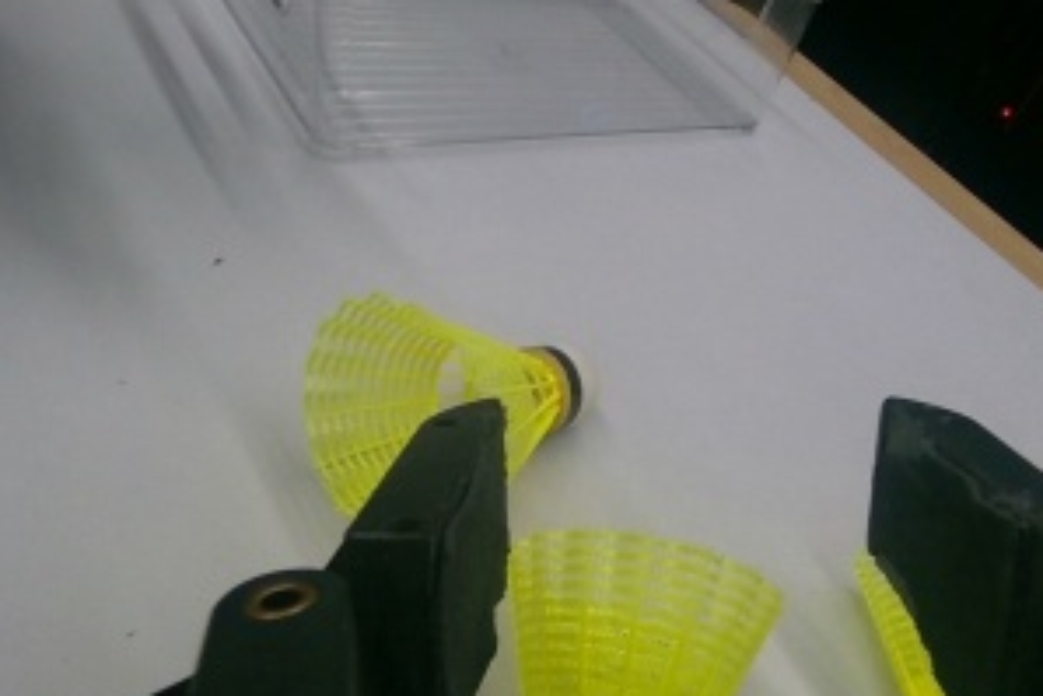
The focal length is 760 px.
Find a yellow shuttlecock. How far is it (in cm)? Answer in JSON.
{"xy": [645, 617], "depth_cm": 15.0}
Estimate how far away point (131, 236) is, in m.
0.238
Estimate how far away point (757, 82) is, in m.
0.402
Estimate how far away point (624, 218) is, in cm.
33.4
